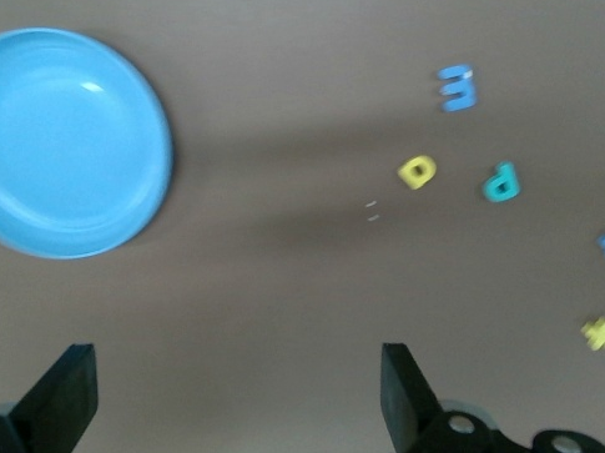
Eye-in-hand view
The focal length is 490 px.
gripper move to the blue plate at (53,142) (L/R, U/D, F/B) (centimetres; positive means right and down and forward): (-18.1, -6.4, 26.5)
